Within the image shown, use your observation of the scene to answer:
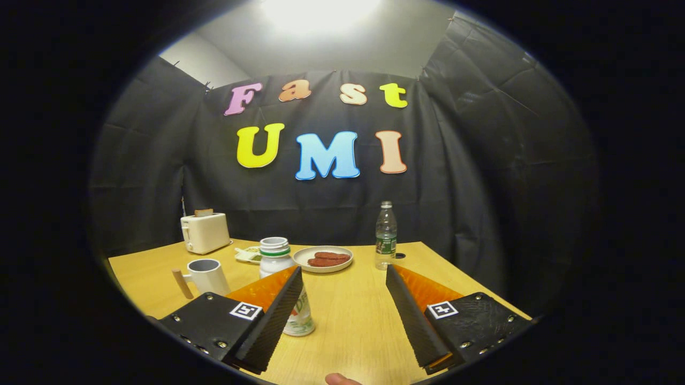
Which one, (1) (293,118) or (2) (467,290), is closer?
(2) (467,290)

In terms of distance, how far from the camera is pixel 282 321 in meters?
0.078

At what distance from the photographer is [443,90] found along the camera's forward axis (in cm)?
82.0

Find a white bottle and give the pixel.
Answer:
(278, 262)

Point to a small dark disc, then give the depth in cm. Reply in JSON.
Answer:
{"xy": [400, 255], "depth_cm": 57.2}

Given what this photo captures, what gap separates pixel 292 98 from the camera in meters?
0.875

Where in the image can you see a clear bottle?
(386, 235)

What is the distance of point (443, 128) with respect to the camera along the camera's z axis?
0.874m

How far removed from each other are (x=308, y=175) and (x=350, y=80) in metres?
0.788

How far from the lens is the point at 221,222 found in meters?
0.622

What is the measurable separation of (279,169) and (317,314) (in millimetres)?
800

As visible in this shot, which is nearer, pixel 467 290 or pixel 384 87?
pixel 467 290

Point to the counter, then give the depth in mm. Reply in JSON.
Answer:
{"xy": [348, 315], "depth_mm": 261}

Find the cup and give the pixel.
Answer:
(206, 275)

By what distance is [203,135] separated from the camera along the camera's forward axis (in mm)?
826

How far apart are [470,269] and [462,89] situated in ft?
4.190

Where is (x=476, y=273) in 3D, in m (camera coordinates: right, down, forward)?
(0.779, 0.510, 0.739)

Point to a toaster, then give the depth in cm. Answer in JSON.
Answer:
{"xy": [205, 232], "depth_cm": 50.7}

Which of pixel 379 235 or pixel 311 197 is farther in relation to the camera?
pixel 311 197

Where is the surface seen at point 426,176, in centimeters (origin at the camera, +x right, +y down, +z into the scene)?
(44.2, -14.3, 88.8)

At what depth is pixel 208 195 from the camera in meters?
0.832

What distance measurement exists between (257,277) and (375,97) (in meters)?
1.173

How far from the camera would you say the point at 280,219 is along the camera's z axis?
864 millimetres
